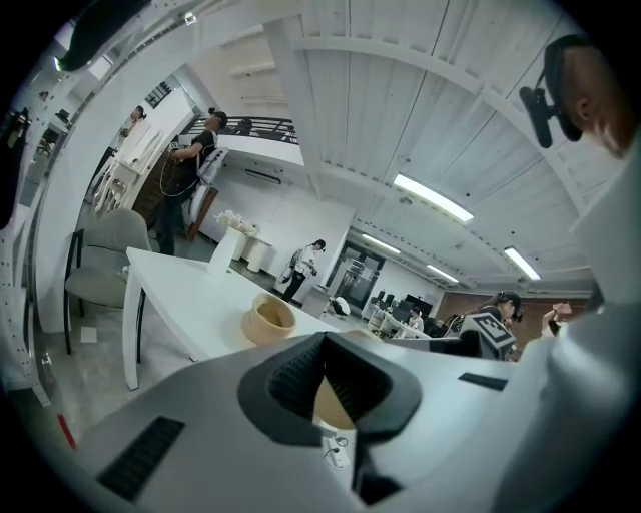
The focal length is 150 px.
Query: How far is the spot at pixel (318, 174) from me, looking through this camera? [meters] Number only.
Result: 2.78
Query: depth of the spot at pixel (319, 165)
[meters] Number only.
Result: 2.56
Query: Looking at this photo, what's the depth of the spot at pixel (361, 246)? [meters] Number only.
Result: 4.63
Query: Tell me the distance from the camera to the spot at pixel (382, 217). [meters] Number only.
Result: 3.50
